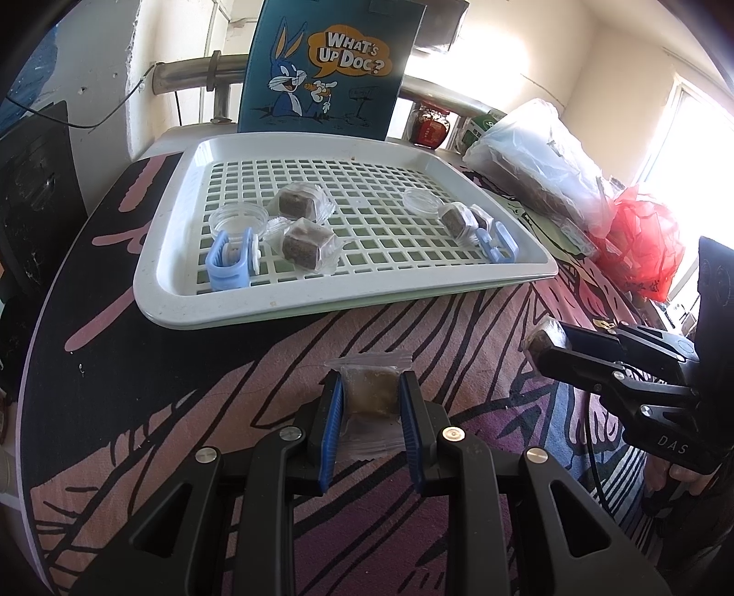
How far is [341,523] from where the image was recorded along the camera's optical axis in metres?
0.091

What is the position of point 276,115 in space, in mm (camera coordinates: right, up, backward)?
(-144, 301, -349)

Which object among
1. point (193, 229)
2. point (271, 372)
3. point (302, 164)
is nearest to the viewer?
point (271, 372)

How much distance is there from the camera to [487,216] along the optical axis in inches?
9.89

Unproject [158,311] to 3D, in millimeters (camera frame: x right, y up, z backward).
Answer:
(-87, -2, -93)

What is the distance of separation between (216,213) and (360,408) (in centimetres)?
15.7

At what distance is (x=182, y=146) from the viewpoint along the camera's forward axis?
0.284 metres

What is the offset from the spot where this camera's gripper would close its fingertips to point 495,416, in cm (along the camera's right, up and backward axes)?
(7.3, -2.8, -1.1)

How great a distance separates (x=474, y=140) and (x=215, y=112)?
0.537 meters

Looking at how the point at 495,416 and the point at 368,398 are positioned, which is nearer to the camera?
the point at 368,398

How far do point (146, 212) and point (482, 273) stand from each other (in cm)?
27.3

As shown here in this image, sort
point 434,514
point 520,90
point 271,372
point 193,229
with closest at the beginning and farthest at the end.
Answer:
point 434,514 → point 271,372 → point 193,229 → point 520,90

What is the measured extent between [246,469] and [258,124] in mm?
455

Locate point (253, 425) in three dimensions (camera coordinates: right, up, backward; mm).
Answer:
(-51, -52, -110)

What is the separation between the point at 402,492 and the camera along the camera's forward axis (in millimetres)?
105

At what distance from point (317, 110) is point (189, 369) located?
1.415ft

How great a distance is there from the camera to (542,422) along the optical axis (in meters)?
0.145

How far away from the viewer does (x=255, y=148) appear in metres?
0.255

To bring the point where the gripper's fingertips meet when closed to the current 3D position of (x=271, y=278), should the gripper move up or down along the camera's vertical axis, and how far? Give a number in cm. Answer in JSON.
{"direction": "up", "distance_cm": 5.1}

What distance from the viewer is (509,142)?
0.432m

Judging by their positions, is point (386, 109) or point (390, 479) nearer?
point (390, 479)

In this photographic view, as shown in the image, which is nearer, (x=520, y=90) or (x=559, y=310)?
(x=559, y=310)

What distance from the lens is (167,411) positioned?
9.9 cm

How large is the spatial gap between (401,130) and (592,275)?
51.7 centimetres

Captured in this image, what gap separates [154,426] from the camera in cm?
9.1

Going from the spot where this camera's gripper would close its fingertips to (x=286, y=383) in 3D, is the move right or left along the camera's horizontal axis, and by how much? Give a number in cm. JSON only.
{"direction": "left", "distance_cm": 3.9}

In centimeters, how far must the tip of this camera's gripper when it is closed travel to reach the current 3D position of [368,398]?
2.0
